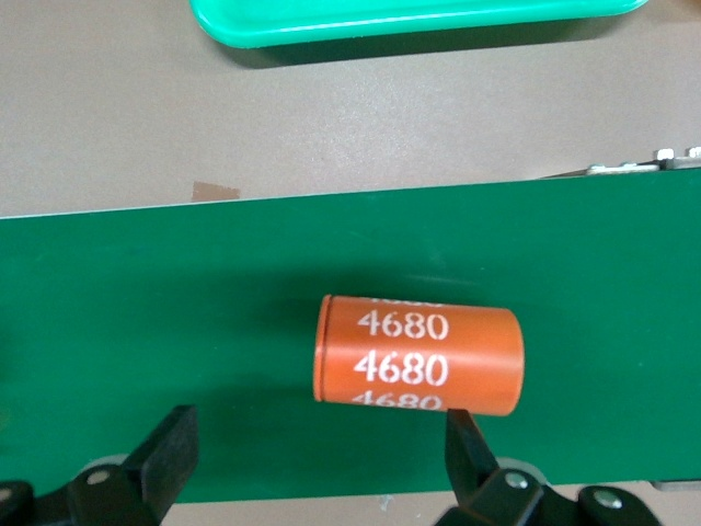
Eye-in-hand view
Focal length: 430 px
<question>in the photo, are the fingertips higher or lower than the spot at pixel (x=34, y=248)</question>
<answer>The fingertips are lower in the photo.</answer>
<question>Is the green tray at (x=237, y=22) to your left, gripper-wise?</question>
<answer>yes</answer>
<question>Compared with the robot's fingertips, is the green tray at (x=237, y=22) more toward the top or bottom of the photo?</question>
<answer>The green tray at (x=237, y=22) is nearer the top of the photo than the robot's fingertips.</answer>
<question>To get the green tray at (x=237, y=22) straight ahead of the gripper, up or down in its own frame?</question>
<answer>Move the gripper up.</answer>
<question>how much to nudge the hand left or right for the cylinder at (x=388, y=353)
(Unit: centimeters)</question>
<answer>Probably 2.2 cm to the right.</answer>
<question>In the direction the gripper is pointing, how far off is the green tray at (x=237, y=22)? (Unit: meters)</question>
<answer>About 0.092 m.</answer>
